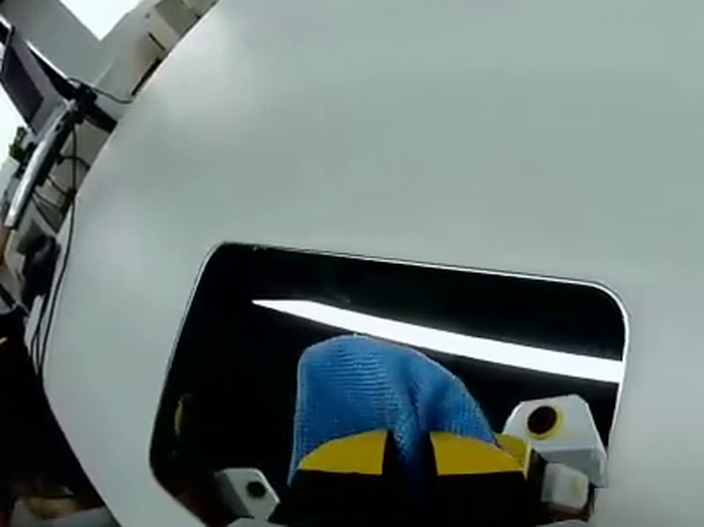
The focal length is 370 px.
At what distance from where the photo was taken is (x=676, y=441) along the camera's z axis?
3.25 inches

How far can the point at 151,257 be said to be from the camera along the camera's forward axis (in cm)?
27.4

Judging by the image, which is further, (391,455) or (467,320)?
(467,320)

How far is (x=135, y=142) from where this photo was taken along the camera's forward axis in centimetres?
43.9

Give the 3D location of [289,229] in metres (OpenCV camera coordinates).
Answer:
(-0.035, -0.019, 0.206)

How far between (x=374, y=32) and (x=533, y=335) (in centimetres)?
26.9

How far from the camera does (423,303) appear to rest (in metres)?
0.148

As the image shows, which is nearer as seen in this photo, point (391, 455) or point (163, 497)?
point (391, 455)

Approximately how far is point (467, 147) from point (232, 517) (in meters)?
0.221

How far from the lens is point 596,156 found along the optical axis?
0.141 meters

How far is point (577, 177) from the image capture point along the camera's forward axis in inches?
5.60

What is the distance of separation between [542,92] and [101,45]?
4.709m

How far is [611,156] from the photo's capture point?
0.138 meters

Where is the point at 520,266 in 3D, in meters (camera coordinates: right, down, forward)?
(0.067, 0.001, 0.138)

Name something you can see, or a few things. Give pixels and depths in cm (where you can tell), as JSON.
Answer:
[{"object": "blue cleaning cloth", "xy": [368, 395], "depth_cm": 10.8}, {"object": "dark rectangular mirror", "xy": [333, 333]}, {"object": "white table", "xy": [545, 103], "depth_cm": 16.6}]

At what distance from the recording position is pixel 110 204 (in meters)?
0.390

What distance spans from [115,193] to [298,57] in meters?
0.278
